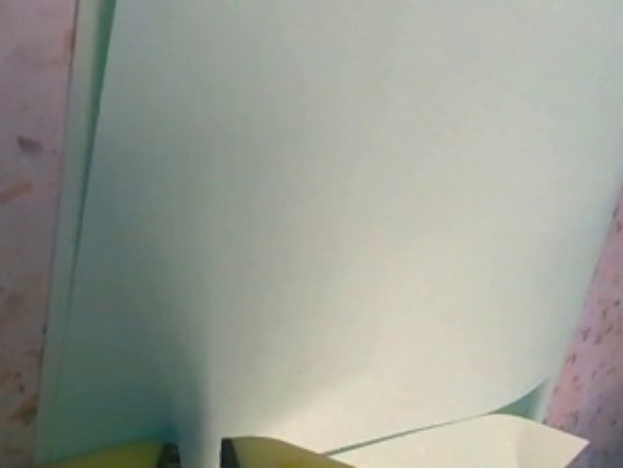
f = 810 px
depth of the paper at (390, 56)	98 millimetres
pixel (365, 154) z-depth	101 millimetres
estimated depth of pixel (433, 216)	116 millimetres
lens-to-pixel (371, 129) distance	100 millimetres
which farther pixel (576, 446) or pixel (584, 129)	pixel (576, 446)
